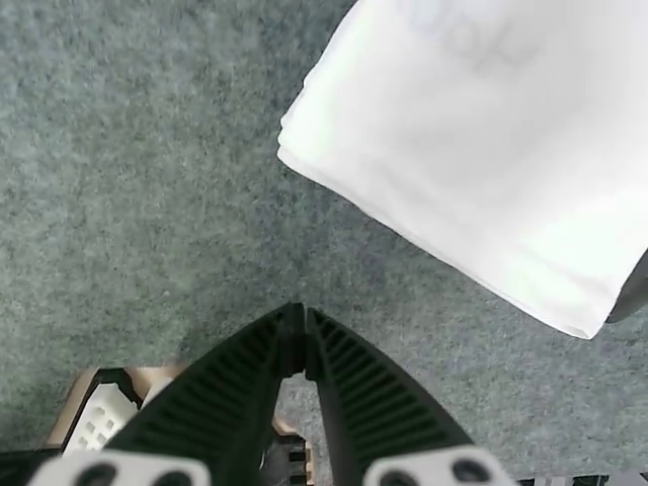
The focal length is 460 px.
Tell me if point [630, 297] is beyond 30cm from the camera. No
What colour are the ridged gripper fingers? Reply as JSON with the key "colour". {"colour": "black"}
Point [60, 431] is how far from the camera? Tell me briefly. The range from the camera to point [60, 431] is 26.2cm.
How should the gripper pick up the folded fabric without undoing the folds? Pinch all the layers together at a folded edge and lift slowly, keeping it as level as you can.
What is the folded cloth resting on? The folded cloth is on a grey, felt-like surface.
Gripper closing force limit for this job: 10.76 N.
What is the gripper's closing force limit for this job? The closing force limit is 10.76 N.
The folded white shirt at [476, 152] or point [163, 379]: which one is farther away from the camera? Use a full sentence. Given the folded white shirt at [476, 152] and point [163, 379], the farther one from the lens is point [163, 379].
